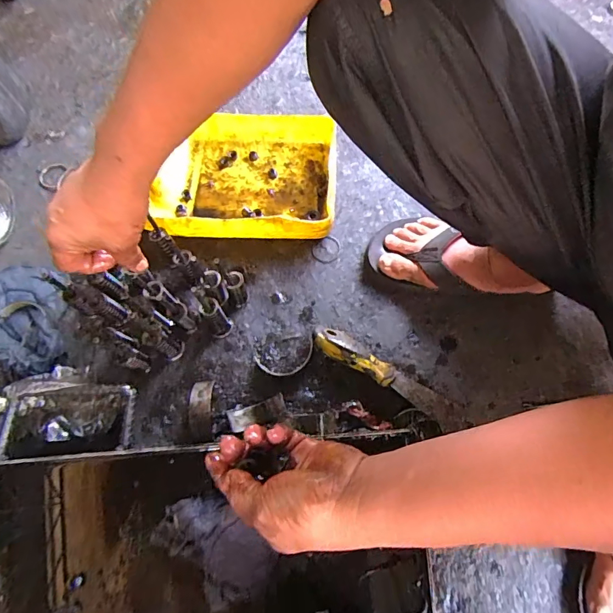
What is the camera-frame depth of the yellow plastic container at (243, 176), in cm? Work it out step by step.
Edges: (154, 179), (337, 178)
Actual size across the line of sight ≈ 25.8 cm
Apparent size = √((337 − 154)² + (179 − 178)²) = 183 px
Focal length ≈ 430 px
Depth = focal length × actual size ÷ apparent size = 430 × 25.8 ÷ 183 = 60.6 cm
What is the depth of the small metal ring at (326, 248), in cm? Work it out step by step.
Edges: (311, 250), (340, 250)
Actual size across the line of sight ≈ 4.1 cm
Apparent size = 340 − 311 = 29 px
Depth = focal length × actual size ÷ apparent size = 430 × 4.1 ÷ 29 = 60.8 cm
